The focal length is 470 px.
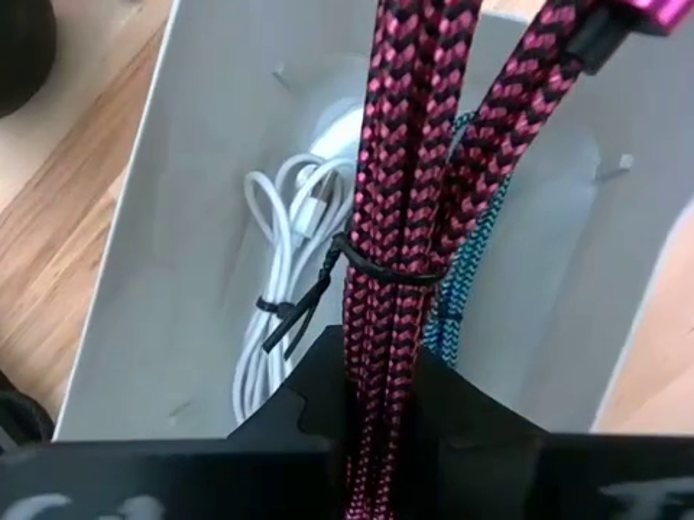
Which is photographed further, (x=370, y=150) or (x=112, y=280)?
(x=112, y=280)

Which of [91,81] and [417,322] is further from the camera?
[91,81]

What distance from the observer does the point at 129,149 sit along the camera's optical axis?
217mm

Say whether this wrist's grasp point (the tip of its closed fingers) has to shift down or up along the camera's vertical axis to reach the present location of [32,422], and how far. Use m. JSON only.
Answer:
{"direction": "down", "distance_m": 0.060}

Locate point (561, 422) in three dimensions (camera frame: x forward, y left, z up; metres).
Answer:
(0.190, -0.084, -0.064)

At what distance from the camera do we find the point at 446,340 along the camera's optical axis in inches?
6.99

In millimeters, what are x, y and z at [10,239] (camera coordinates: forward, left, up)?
(228, 174, 11)

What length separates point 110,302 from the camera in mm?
150

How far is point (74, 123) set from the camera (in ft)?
0.723

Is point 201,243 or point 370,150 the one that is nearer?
point 370,150

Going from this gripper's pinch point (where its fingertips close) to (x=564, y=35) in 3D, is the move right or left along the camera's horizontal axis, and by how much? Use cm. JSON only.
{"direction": "right", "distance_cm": 2.4}

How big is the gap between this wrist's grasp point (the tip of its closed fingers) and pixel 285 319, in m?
0.078

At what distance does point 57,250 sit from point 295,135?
0.444 ft

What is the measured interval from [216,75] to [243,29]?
0.71 inches

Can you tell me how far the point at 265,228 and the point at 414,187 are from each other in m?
0.132

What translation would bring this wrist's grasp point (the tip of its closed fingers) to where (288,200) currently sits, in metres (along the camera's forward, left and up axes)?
(0.078, 0.026, 0.044)

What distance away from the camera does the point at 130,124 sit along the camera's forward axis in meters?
0.216

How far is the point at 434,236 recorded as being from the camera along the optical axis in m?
0.071

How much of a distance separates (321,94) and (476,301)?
0.345 ft

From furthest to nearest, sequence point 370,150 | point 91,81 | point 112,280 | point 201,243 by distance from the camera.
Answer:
1. point 91,81
2. point 201,243
3. point 112,280
4. point 370,150

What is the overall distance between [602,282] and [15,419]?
0.888 feet

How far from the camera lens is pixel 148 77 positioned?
0.214 meters

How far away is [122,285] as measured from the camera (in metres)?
0.152

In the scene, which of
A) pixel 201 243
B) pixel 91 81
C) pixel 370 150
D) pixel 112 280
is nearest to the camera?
pixel 370 150

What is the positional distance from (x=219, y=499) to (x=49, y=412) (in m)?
0.243

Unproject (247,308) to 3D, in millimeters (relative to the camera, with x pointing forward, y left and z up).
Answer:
(199, 43, -21)

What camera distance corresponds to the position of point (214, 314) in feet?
0.648
